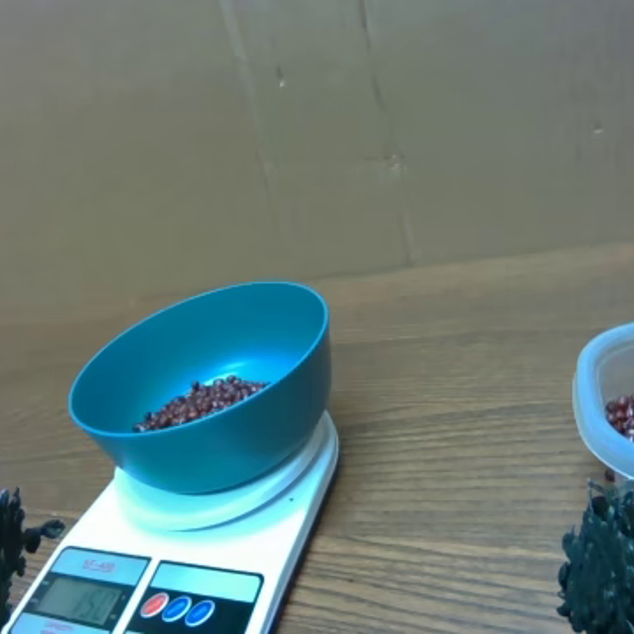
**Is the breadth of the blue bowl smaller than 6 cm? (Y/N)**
N

